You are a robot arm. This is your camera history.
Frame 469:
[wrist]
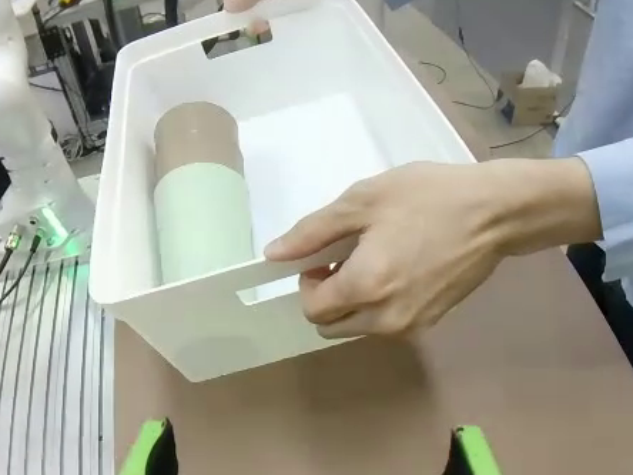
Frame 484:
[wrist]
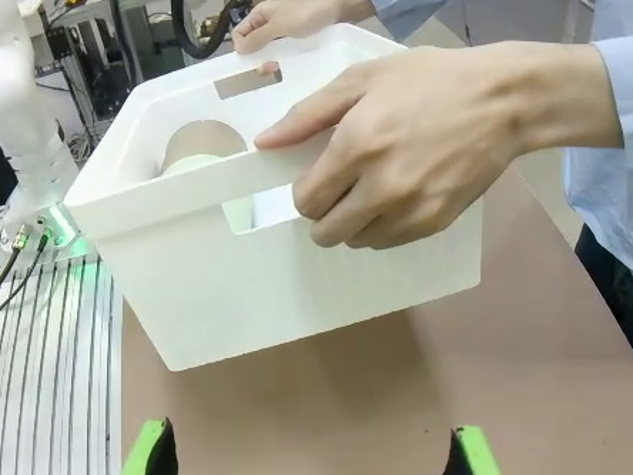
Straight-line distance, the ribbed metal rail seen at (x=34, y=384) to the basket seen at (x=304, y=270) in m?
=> 0.575
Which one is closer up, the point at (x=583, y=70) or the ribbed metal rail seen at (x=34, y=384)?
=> point at (x=583, y=70)
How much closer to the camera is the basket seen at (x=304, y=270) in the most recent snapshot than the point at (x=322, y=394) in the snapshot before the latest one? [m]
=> 0.159
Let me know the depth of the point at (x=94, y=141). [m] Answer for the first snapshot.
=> 2.457
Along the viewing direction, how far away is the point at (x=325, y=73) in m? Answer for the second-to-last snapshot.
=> 0.623
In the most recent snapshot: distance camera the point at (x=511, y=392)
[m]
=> 0.508
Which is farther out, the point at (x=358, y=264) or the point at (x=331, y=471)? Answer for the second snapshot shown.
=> point at (x=331, y=471)
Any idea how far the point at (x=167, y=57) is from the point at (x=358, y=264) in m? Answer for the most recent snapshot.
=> 2.878
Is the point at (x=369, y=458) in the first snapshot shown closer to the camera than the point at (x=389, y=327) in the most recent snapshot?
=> yes
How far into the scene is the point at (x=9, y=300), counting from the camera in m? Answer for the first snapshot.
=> 0.803
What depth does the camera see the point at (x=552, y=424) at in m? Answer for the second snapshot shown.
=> 0.477
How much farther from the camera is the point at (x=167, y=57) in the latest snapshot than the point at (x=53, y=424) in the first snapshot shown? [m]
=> 2.222
